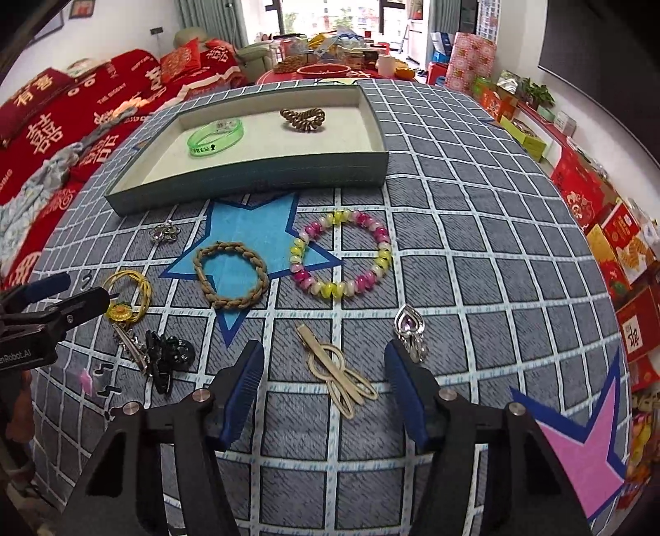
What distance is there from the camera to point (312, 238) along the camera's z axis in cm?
17.1

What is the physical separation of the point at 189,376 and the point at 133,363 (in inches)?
2.00

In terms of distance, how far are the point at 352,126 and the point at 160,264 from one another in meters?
0.257

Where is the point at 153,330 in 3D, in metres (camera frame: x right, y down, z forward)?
(-0.118, 0.034, 0.146)

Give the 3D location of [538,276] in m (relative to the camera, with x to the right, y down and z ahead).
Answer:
(0.173, -0.004, 0.149)

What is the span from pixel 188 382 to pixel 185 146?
31.0cm

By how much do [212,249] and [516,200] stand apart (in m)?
0.284

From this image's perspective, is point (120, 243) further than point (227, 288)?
Yes

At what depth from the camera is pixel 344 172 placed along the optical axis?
0.620 ft

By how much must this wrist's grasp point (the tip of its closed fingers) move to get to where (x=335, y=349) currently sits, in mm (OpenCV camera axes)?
(5, 0, 6)

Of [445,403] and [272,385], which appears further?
[272,385]

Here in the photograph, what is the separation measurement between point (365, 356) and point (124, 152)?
53.8cm

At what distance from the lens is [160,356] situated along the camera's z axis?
121mm

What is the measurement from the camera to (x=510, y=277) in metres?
0.151

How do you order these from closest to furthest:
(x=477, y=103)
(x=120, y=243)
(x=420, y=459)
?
(x=420, y=459) → (x=120, y=243) → (x=477, y=103)

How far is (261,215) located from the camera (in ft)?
0.630

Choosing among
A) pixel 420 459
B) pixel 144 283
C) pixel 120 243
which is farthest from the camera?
pixel 120 243

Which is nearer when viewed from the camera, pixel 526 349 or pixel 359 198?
pixel 526 349

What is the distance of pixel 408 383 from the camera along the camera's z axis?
0.082 m

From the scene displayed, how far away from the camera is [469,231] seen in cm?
17.4

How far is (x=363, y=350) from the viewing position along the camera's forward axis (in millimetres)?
135

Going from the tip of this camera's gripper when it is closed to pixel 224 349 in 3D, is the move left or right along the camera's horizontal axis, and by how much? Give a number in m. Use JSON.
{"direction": "left", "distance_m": 0.059}

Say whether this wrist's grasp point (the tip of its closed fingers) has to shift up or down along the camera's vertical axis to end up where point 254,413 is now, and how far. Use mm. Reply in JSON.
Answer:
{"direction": "down", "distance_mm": 34}

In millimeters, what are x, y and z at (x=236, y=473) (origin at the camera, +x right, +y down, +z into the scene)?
(-46, 102, 101)

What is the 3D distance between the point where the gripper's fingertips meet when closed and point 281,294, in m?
0.047

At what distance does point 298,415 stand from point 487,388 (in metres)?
0.108

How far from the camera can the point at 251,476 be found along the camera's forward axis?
0.328 feet
